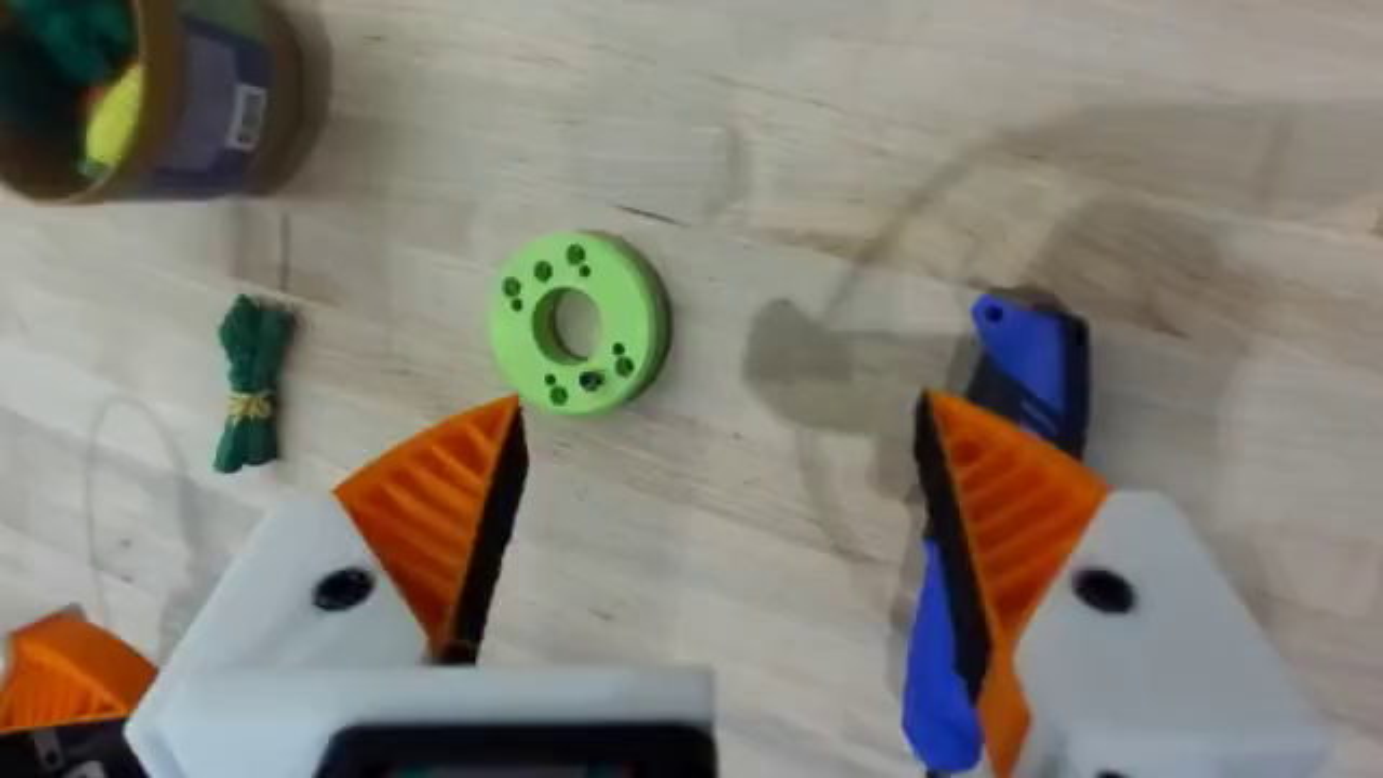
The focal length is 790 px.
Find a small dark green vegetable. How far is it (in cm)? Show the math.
Location: (256, 383)
Endpoints: (238, 470), (261, 299)
Size in the image = √((261 − 238)² + (470 − 299)²) = 173 px
Actual size ≈ 10.0 cm
Distance from the camera = focal length × actual size / size in the image = 790 × 10.0 / 173 = 45.7 cm
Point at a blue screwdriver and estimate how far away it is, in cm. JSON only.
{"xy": [1016, 379], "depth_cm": 30.4}
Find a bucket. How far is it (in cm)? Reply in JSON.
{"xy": [176, 87], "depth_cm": 35.0}
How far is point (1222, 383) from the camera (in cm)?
31.4
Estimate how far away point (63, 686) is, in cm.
29.7
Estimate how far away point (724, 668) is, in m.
0.405
